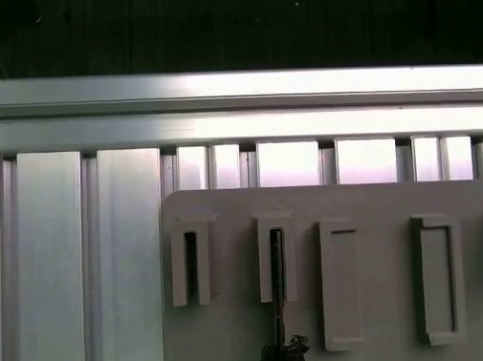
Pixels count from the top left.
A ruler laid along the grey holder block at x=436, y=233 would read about 58 millimetres.
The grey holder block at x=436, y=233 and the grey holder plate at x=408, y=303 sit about 36 millimetres from each other.
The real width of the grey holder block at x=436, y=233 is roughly 21 millimetres.
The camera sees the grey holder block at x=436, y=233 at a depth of 174 millimetres.
